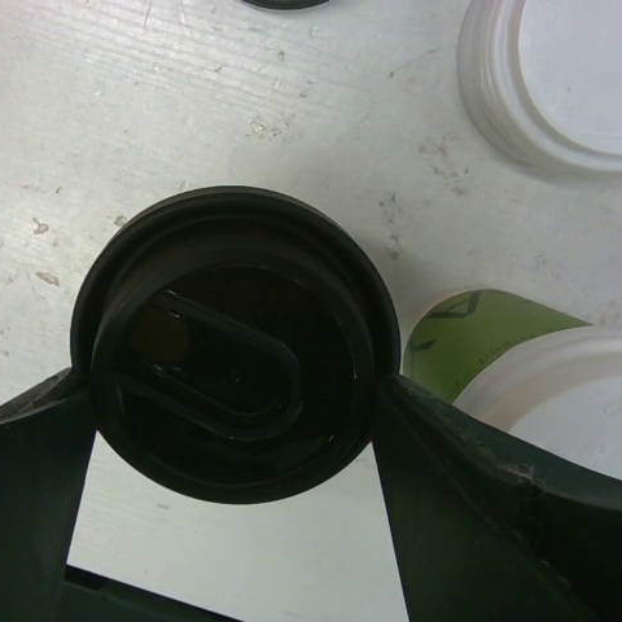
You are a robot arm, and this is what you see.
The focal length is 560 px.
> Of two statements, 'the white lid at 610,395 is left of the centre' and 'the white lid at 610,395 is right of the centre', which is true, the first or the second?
the second
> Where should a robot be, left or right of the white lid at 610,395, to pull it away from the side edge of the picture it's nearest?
left
